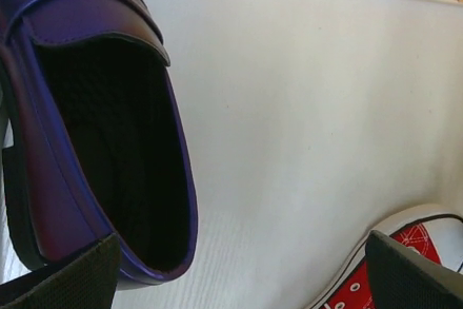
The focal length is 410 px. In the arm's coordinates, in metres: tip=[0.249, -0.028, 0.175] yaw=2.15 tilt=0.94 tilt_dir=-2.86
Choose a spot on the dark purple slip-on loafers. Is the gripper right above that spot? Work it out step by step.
Dark purple slip-on loafers: at (101, 93)
Going straight down, the gripper lands at: (186, 225)
Gap right in the picture ≈ -0.041 m
Gap up in the picture ≈ 0.077 m
Picture right, in the arm's axes = (cos(yaw), sin(yaw)) = (cos(2.15), sin(2.15)) = (-0.547, 0.837)
Picture up, in the arm's axes = (-sin(yaw), cos(yaw)) = (-0.837, -0.547)
Move = gap right * picture right + gap up * picture up = -0.041 * (-0.547, 0.837) + 0.077 * (-0.837, -0.547) = (-0.042, -0.076) m
Target = tip + move = (0.249, -0.028) + (-0.042, -0.076) = (0.207, -0.104) m
Distance to move = sqrt((-0.042)^2 + (-0.076)^2) = 0.087 m
Lined up (within 0.02 m)? 0.087 >= 0.02, so no
